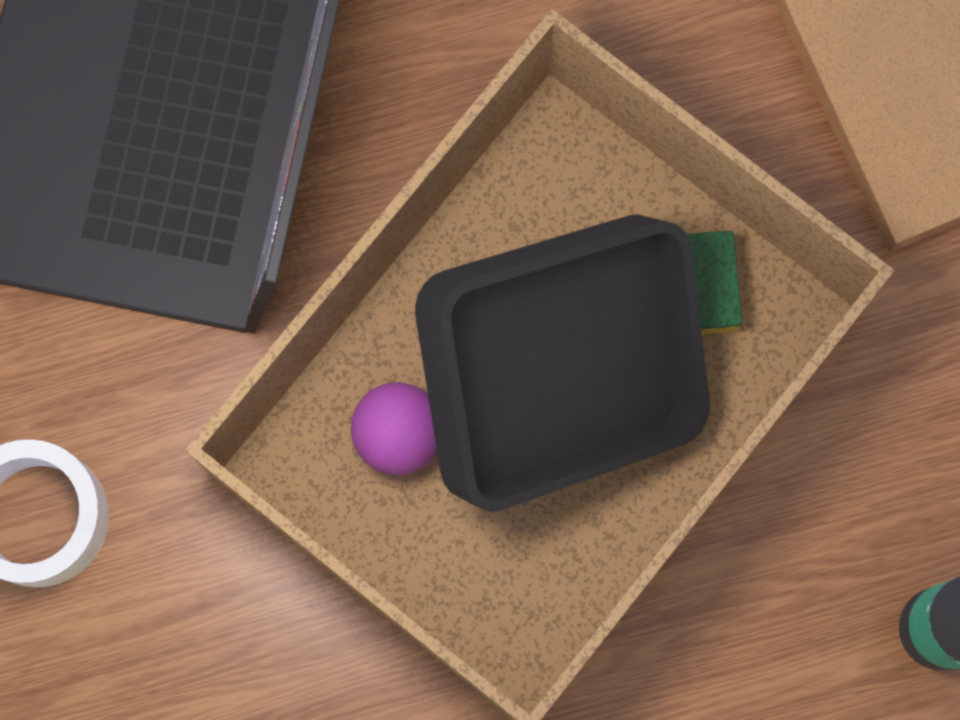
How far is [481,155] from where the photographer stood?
1.657m

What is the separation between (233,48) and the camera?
166.4cm

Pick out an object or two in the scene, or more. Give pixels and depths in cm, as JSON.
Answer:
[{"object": "ball", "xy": [394, 429], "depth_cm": 155.7}]

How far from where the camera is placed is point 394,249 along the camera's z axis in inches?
63.56

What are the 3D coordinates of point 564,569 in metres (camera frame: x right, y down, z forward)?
(0.061, 0.151, 1.605)

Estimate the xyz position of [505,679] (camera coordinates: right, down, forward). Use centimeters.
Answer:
(1.8, 22.9, 159.1)

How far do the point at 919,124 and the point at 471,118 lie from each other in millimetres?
341

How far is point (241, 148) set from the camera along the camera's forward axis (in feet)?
5.415

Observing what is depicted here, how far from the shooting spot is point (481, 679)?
1.476 metres

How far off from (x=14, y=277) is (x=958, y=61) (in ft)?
2.345

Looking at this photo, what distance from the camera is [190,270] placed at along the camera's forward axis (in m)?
1.636

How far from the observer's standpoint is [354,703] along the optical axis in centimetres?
159.2

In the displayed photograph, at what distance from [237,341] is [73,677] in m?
0.271

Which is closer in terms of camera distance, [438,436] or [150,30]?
[438,436]

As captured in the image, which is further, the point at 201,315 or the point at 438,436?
the point at 201,315

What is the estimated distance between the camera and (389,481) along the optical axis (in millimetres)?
1617

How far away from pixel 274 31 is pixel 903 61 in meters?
0.469
